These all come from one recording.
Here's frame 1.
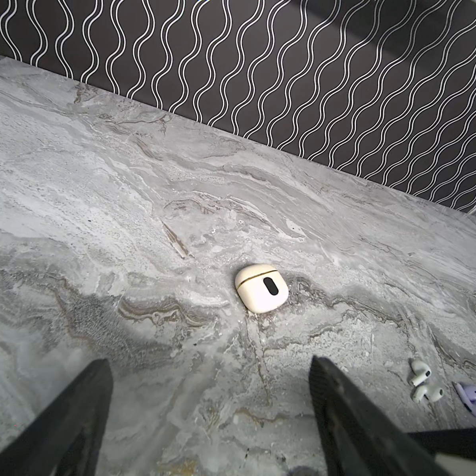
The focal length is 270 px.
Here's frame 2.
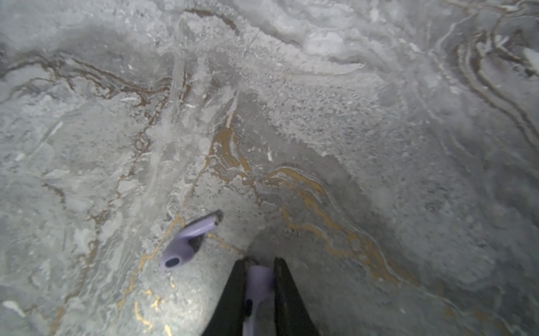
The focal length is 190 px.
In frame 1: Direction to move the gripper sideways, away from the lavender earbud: left.
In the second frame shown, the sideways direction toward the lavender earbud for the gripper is left.
